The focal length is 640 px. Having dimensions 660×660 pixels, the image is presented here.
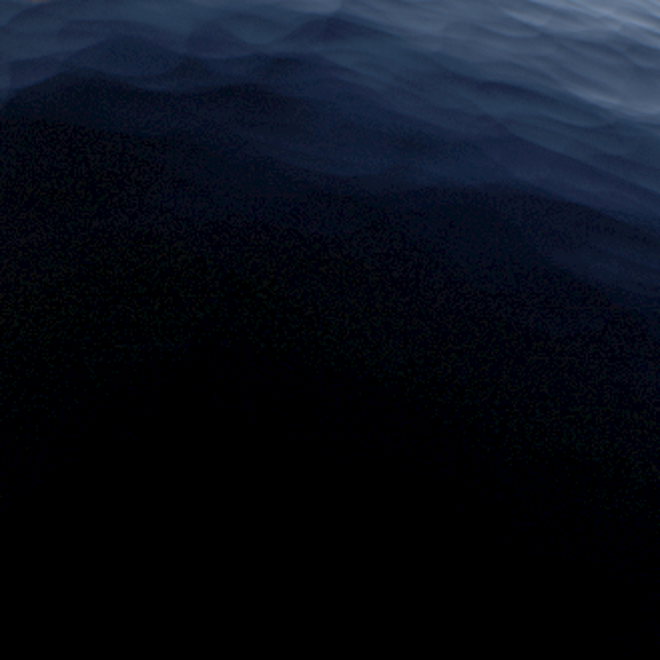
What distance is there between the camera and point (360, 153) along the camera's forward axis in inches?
740

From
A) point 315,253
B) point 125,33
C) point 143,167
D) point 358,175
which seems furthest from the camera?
point 125,33

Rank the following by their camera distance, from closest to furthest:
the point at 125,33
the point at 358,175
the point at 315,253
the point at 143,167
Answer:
the point at 315,253, the point at 143,167, the point at 358,175, the point at 125,33

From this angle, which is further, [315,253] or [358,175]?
[358,175]

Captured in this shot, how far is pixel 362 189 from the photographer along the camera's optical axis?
1730 centimetres

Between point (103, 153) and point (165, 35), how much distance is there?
7.96m

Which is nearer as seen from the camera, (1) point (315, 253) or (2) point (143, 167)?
(1) point (315, 253)

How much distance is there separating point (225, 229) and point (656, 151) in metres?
16.4

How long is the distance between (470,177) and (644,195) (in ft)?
19.2

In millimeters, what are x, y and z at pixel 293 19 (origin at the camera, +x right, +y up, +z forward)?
(-1361, 11580, 25638)

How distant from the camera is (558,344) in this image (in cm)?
1404

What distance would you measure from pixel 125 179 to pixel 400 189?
7.02 m

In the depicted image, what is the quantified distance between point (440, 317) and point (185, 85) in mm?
11177

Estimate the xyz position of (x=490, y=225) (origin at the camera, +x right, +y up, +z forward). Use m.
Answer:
(4.20, 2.66, 17.18)

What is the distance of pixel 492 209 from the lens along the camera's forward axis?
1782 centimetres

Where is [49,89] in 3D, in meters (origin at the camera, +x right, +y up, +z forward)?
(-7.50, 6.33, 17.96)

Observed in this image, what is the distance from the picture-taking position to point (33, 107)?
17095 mm

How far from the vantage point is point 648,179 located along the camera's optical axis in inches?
835

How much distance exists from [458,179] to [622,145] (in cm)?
795

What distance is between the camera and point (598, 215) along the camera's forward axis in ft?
61.5

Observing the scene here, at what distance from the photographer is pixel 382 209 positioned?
55.0 feet

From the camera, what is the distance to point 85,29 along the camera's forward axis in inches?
838
